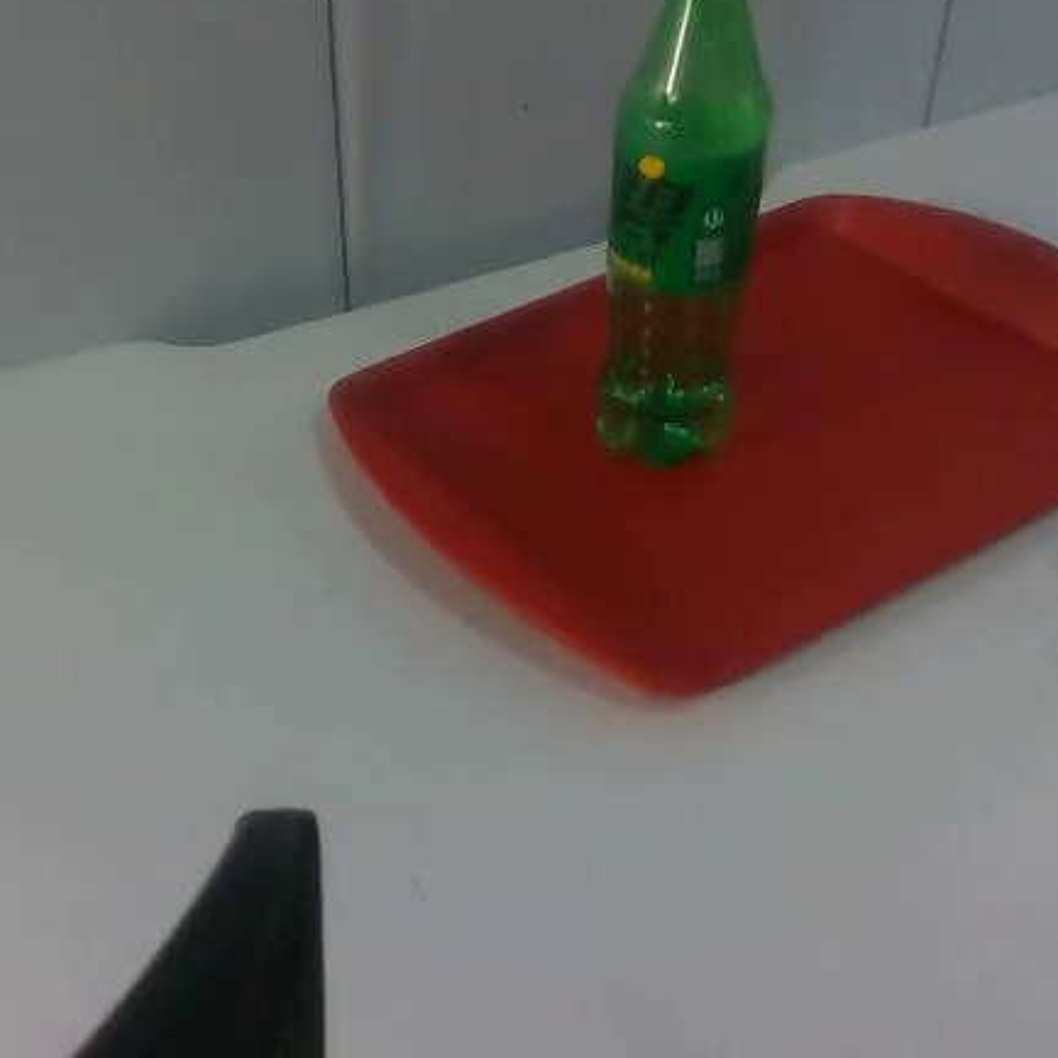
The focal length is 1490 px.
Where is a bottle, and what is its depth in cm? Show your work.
Pixel: (697, 106)
Edges: (615, 170), (760, 189)
Size in pixels = sqrt((760 - 615)^2 + (189 - 170)^2) = 146 px
Real size ≈ 5.8 cm
Depth = focal length * real size / size in pixels = 1490 * 5.8 / 146 = 59.2 cm
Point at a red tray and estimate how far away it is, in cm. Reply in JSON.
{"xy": [934, 362], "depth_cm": 74.6}
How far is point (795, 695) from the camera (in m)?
0.575
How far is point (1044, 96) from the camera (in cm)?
99.5
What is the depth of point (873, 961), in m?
0.482
